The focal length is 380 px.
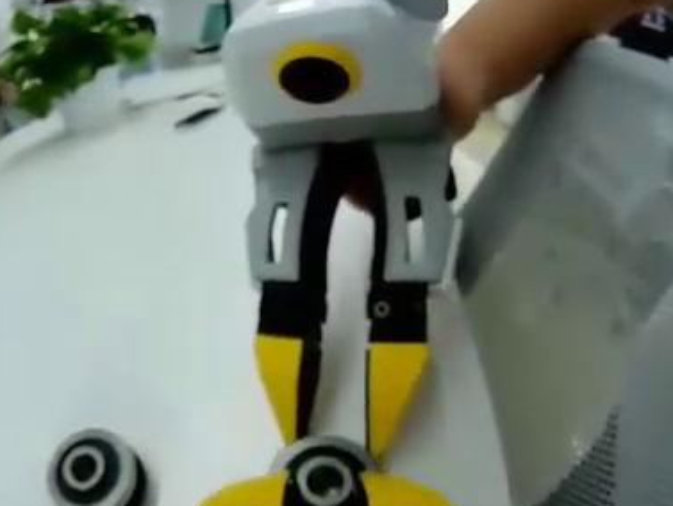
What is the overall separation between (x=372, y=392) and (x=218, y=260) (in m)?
0.160

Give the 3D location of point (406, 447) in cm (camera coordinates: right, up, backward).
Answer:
(3.1, -8.2, -14.5)

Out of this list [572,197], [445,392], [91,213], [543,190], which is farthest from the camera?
[91,213]

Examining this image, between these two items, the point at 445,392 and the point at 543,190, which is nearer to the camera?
the point at 445,392

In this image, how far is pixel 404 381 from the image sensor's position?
133mm

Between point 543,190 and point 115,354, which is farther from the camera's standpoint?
point 543,190

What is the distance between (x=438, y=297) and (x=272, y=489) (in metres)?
0.167

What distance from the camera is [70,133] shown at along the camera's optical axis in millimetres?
637

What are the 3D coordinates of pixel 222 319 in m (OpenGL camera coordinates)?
(-0.065, -0.037, -0.206)

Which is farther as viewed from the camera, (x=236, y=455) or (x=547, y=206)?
(x=547, y=206)

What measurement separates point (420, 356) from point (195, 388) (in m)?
0.107

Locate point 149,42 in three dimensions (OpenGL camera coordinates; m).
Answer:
(-0.359, 0.432, -0.606)

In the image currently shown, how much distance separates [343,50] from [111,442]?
0.542ft

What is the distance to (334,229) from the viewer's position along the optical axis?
0.952 ft

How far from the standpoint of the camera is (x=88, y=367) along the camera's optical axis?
169 millimetres

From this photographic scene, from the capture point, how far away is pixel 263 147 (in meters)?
0.165

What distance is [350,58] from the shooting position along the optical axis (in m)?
0.108

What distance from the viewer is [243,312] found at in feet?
0.695

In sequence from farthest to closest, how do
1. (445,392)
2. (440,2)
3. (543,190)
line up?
(543,190)
(445,392)
(440,2)

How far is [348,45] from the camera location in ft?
0.343

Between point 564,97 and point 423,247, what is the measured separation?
0.167m

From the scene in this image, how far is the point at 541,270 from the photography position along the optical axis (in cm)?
20.5

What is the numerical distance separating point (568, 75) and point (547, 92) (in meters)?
0.022
